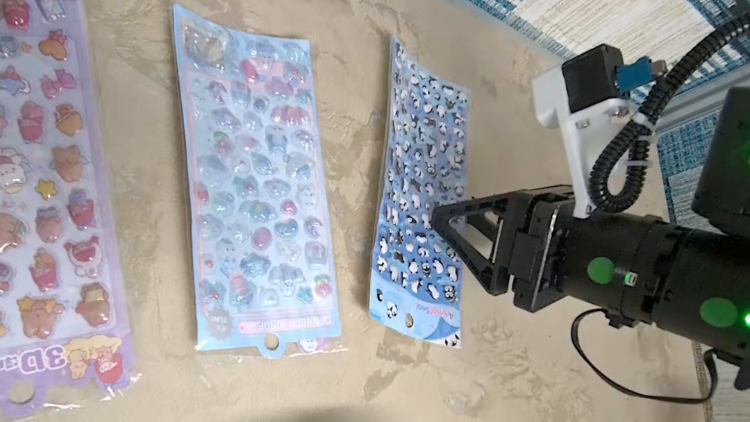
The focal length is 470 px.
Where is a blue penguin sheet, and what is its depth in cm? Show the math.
Position in the image: (414, 263)
Edge pixels: (414, 337), (424, 67)
Size in pixels = √((424 − 414)² + (337 − 67)²) = 270 px
Physical size ≈ 21.2 cm
Depth = focal length × physical size ÷ size in pixels = 470 × 21.2 ÷ 270 = 36.9 cm
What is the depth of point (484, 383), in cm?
36.6
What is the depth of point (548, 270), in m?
0.286
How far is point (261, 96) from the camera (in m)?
0.295
